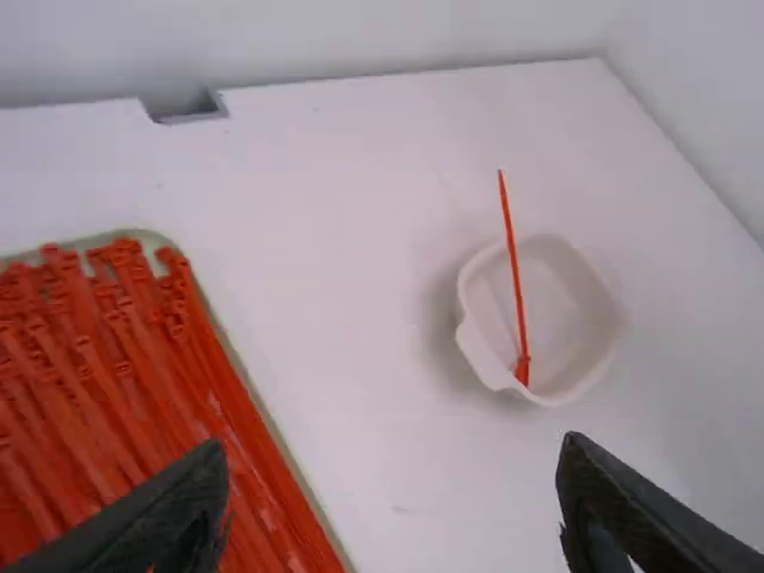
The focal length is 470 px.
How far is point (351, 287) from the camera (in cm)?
38.1
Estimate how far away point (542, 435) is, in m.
0.399
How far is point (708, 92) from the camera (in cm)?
78.4
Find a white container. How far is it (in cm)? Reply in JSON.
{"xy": [574, 316], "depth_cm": 48.1}
